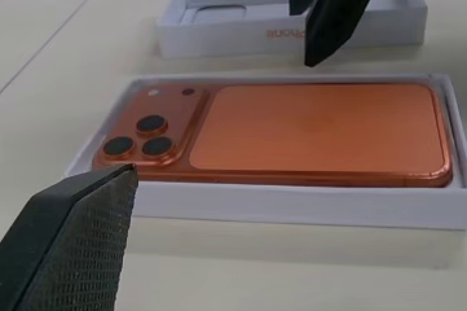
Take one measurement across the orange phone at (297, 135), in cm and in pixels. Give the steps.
True span ~ 15.9 cm
Edge pixels: (108, 135), (448, 135)
Span in pixels = 448 - 108 = 340 px
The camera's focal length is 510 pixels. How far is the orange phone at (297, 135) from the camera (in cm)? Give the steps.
Depth = focal length * true span / span in pixels = 510 * 15.9 / 340 = 23.9 cm
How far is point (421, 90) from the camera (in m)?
0.256
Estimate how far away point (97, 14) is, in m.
0.441
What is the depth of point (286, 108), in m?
0.256
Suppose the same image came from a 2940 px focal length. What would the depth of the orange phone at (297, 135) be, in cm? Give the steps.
Depth = focal length * true span / span in pixels = 2940 * 15.9 / 340 = 137.5 cm
